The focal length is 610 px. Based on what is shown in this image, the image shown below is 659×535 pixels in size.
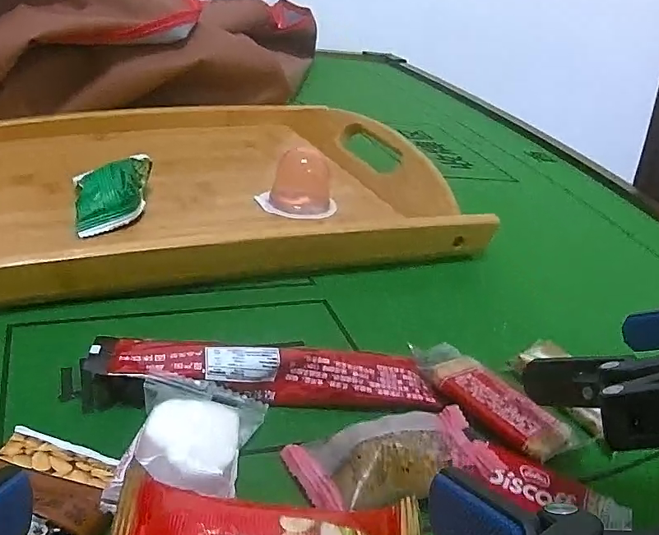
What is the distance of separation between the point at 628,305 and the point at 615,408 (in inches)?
9.40

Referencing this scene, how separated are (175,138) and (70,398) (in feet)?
1.002

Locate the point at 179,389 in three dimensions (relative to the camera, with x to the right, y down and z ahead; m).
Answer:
(-0.054, 0.044, 0.216)

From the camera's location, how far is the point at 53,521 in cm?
15.5

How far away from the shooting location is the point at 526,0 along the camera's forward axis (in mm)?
1115

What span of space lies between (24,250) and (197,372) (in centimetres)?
14.6

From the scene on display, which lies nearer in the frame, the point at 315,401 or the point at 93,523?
the point at 93,523

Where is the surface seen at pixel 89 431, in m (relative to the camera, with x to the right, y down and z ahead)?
(-0.089, 0.061, 0.211)

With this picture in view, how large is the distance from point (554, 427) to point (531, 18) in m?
1.116

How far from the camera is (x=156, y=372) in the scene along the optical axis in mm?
219

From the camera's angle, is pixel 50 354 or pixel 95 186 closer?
pixel 50 354

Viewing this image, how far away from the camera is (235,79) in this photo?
0.523 meters

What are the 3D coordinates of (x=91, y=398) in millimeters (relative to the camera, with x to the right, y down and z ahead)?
(-94, 51, 226)

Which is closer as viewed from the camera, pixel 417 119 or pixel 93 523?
pixel 93 523

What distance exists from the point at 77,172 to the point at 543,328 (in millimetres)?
319

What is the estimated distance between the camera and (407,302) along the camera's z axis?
1.082 ft

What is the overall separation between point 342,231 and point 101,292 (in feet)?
0.425

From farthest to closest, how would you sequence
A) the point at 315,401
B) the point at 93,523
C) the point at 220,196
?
the point at 220,196, the point at 315,401, the point at 93,523

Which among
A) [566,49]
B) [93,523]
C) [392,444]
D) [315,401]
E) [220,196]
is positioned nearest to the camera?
[93,523]

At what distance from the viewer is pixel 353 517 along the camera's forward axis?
6.39 inches

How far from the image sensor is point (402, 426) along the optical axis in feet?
0.672

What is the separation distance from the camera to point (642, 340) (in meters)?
0.275

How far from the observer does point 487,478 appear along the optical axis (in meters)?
0.209
